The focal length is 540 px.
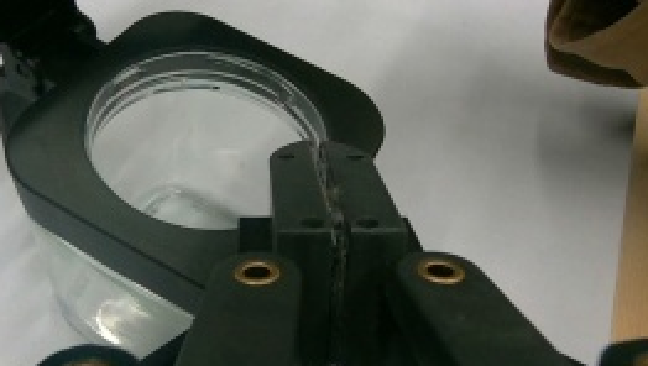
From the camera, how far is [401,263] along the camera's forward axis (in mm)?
80

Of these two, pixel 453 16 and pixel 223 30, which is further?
pixel 453 16

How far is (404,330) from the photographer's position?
75 millimetres

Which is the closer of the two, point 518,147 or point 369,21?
point 518,147

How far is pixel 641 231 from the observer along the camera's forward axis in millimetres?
265

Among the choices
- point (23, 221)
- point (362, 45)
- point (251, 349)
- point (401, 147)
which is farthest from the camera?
point (362, 45)

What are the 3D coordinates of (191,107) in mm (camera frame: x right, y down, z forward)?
(-37, -21, 148)

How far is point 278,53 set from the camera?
0.469 feet

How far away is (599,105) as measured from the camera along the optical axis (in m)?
0.32

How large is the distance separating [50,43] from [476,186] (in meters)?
0.19

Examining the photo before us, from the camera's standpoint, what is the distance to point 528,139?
28.8 cm

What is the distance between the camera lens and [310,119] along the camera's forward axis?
0.436 ft

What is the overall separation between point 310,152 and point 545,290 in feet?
0.51

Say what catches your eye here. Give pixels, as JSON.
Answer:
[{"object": "clear wall", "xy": [92, 293]}]

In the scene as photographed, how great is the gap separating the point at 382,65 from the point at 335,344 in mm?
229

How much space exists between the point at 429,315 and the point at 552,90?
0.943 ft

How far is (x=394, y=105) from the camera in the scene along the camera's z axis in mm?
279

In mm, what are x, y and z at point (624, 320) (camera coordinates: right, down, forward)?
(122, 56, 228)
